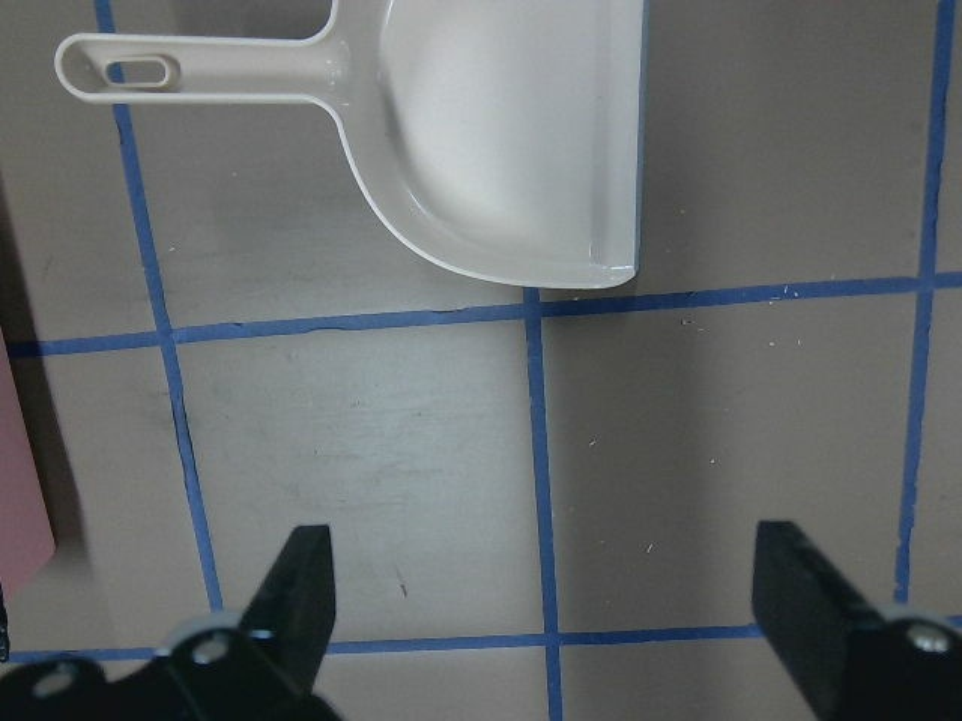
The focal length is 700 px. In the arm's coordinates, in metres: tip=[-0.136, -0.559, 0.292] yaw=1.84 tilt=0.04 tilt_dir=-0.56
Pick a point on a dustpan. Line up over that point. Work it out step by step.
Dustpan: at (496, 135)
Spot straight below the gripper: (535, 312)
Error right in the picture: about -0.022 m
Error up in the picture: about 0.106 m
Picture right, in the arm's axes = (cos(yaw), sin(yaw)) = (cos(1.84), sin(1.84)) = (-0.266, 0.964)
Picture up, in the arm's axes = (-sin(yaw), cos(yaw)) = (-0.964, -0.266)
Move = error right * picture right + error up * picture up = -0.022 * (-0.266, 0.964) + 0.106 * (-0.964, -0.266) = (-0.096, -0.049) m
New position = tip + move = (-0.136, -0.559) + (-0.096, -0.049) = (-0.232, -0.608) m
Length of the move = sqrt((-0.096)^2 + (-0.049)^2) = 0.108 m
Lined up already (within 0.02 m)? 0.108 >= 0.02, so no
